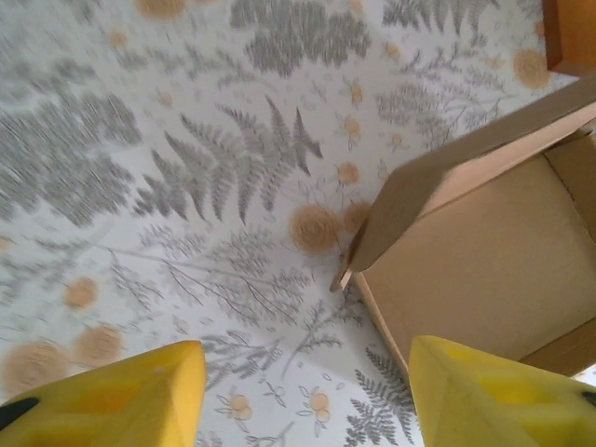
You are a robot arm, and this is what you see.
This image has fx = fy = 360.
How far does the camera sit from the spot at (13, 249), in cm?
The camera is 25.1 centimeters from the spot at (13, 249).
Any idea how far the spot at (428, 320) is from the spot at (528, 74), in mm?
Around 278 millimeters, point to point.
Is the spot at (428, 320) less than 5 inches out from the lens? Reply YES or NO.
NO
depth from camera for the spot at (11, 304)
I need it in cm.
The depth is 24.3 centimeters.
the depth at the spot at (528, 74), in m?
About 0.369 meters from the camera.
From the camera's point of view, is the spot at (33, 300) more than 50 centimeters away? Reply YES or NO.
NO
